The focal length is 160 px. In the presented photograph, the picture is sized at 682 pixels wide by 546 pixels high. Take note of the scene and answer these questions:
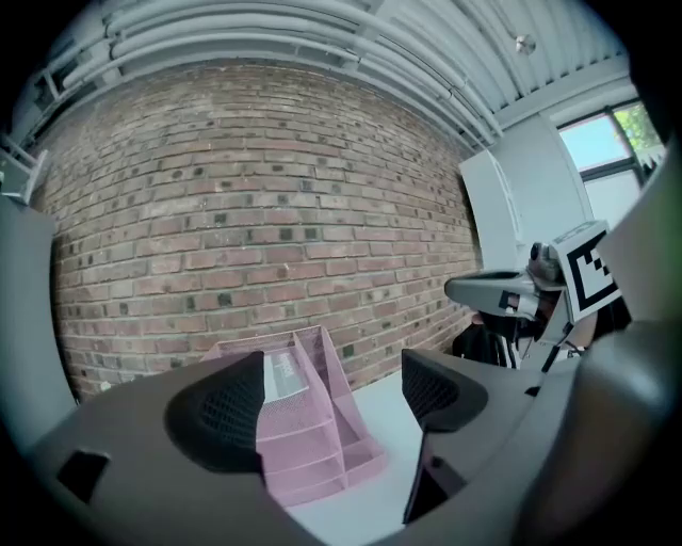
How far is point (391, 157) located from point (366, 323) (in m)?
0.812

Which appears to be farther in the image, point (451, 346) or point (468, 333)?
point (451, 346)

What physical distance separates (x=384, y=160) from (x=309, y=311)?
764 millimetres

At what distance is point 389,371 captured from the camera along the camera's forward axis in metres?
0.602

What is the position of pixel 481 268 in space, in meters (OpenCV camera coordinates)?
(1.123, -0.041, 1.038)

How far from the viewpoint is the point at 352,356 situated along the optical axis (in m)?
0.538

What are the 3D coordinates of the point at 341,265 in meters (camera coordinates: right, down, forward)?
(0.007, -0.028, 0.546)

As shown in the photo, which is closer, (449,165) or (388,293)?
(388,293)

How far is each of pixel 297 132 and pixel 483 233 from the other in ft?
4.166

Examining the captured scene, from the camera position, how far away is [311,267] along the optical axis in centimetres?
50.4

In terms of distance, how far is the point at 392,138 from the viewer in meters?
0.731

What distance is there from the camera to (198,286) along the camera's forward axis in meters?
0.367

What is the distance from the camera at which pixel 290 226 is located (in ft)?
1.596

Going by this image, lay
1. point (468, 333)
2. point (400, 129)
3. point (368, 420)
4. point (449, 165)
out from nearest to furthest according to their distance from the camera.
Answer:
point (368, 420)
point (468, 333)
point (400, 129)
point (449, 165)

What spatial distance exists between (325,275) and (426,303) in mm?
524

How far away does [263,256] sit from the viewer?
0.449 meters

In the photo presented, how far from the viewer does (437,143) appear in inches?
37.99

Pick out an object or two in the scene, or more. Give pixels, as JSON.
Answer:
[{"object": "organizer", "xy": [319, 437]}]
